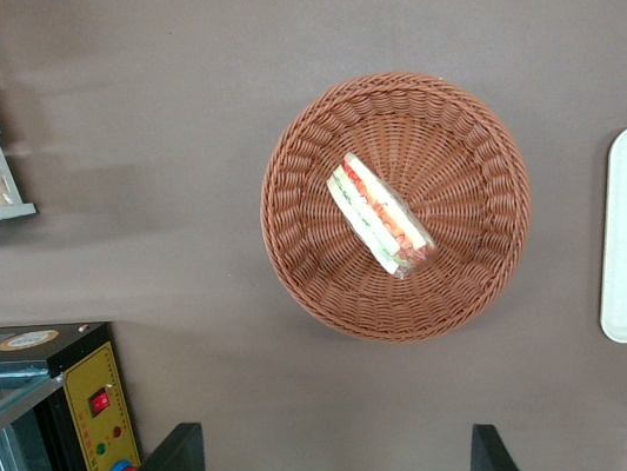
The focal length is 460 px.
From the jaws, how far left or right is the sandwich in inches? Count left as positive.

-0.8

Is the basket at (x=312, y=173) positioned to the left or right of the gripper in this frame?

left

How far does the TCP still need to travel forward to reach the level of the sandwich in inches?

12.0

From the tips of the fingers, how far forward along the approach axis is the basket in inches?

15.4

